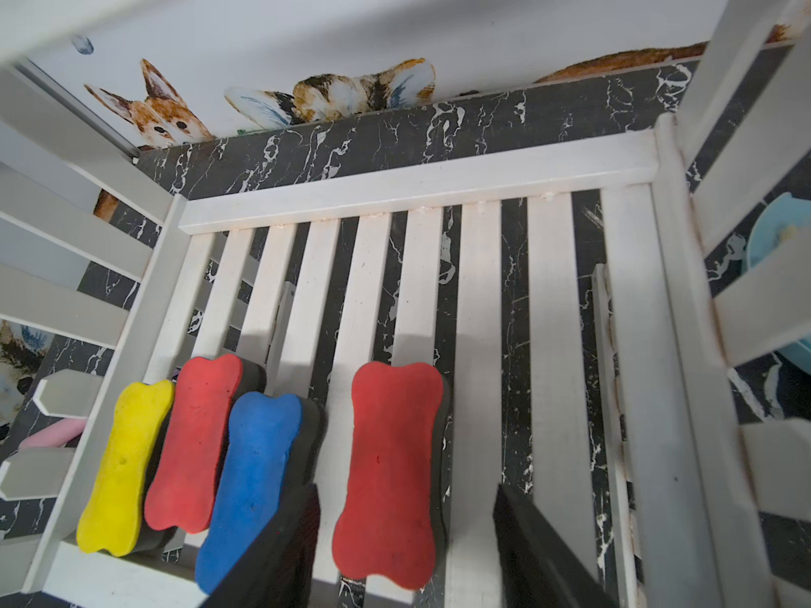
- Compute the distance between the fingertips and the separate red eraser at column 390, row 537.
[1] 0.010 m [2] 0.029 m [3] 0.006 m [4] 0.017 m
- 2
